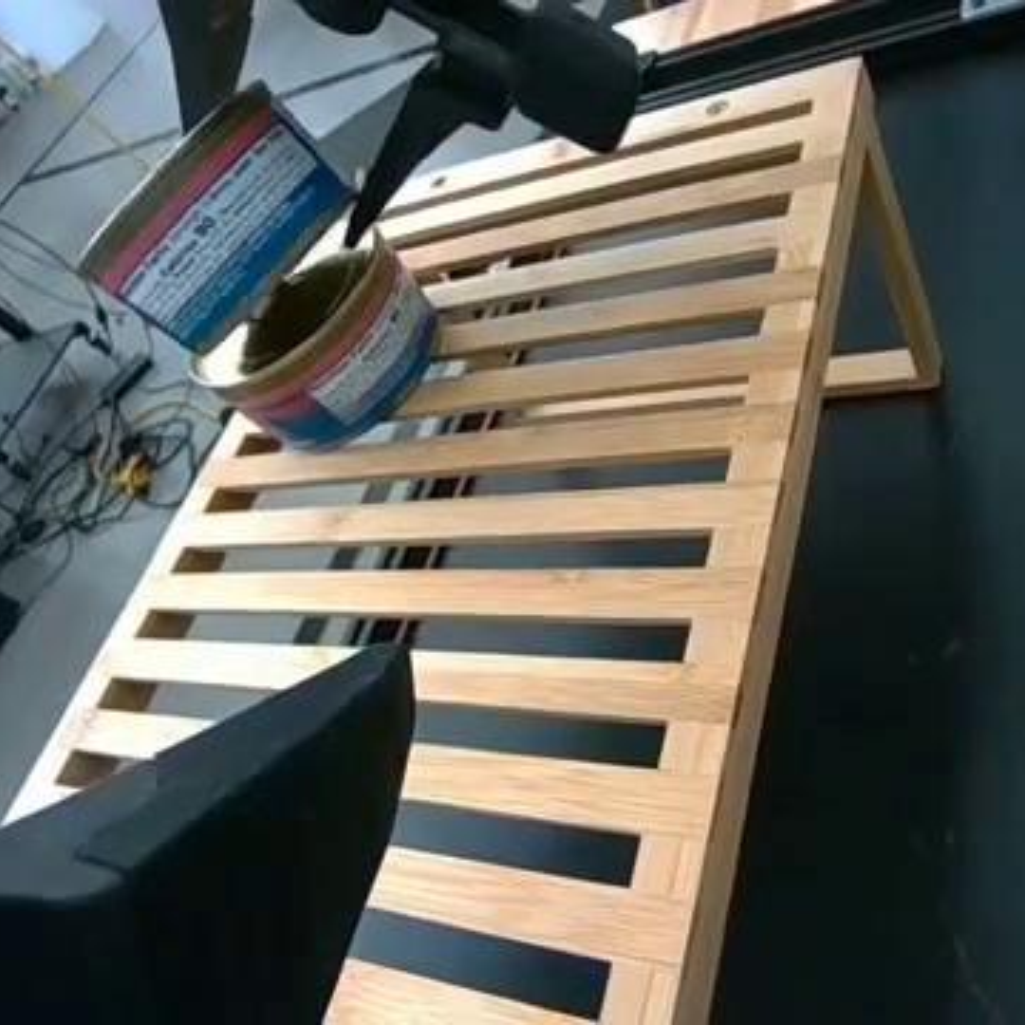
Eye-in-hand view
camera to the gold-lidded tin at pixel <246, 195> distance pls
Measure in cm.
28.5
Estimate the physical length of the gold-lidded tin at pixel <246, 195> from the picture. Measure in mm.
77
